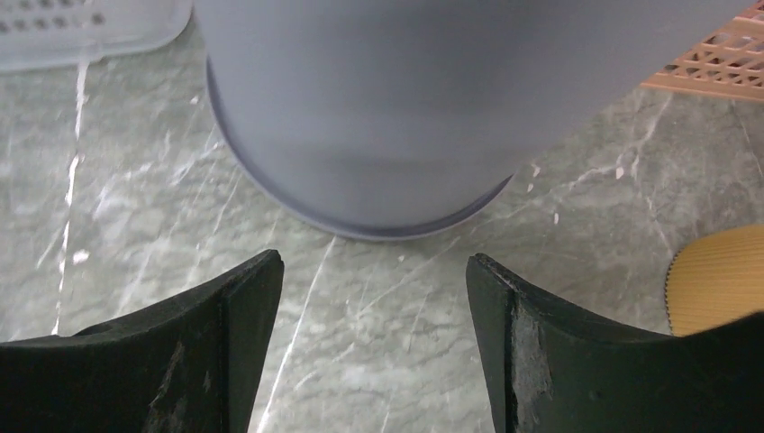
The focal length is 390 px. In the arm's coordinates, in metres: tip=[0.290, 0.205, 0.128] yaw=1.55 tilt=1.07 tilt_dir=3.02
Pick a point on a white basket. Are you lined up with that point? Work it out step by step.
White basket: pixel (57, 32)
Spot straight below the gripper: (349, 275)
Gap right in the picture ≈ -0.189 m
Gap up in the picture ≈ 0.149 m
Picture right, in the arm's axes = (cos(yaw), sin(yaw)) = (cos(1.55), sin(1.55)) = (0.021, 1.000)
Picture up, in the arm's axes = (-sin(yaw), cos(yaw)) = (-1.000, 0.021)
Move = gap right · picture right + gap up · picture up = -0.189 · (0.021, 1.000) + 0.149 · (-1.000, 0.021) = (-0.153, -0.186) m
New position = tip + move = (0.290, 0.205) + (-0.153, -0.186) = (0.137, 0.019) m
Distance to move = √((-0.153)² + (-0.186)²) = 0.241 m
Lined up (within 0.02 m)? 0.241 ≥ 0.02, so no
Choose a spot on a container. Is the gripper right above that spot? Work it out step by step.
Container: pixel (717, 69)
Spot straight below the gripper: (349, 275)
Gap right in the picture ≈ 0.295 m
Gap up in the picture ≈ 0.168 m
Picture right, in the arm's axes = (cos(yaw), sin(yaw)) = (cos(1.55), sin(1.55)) = (0.021, 1.000)
Picture up, in the arm's axes = (-sin(yaw), cos(yaw)) = (-1.000, 0.021)
Move = gap right · picture right + gap up · picture up = 0.295 · (0.021, 1.000) + 0.168 · (-1.000, 0.021) = (-0.162, 0.299) m
New position = tip + move = (0.290, 0.205) + (-0.162, 0.299) = (0.128, 0.504) m
Distance to move = √((-0.162)² + 0.299²) = 0.340 m
Lined up (within 0.02 m)? 0.340 ≥ 0.02, so no
